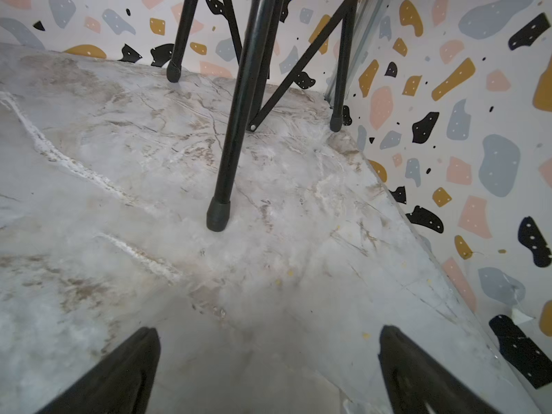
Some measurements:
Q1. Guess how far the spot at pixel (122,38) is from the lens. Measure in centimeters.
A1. 33.9 cm

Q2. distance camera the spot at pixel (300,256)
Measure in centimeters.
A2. 20.3 cm

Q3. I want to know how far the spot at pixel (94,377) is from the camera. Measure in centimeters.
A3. 6.6 cm

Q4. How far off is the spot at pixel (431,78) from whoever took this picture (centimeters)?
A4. 31.6 cm

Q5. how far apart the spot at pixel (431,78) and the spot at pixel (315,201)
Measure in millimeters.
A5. 236 mm

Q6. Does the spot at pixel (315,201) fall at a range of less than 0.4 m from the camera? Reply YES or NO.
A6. YES

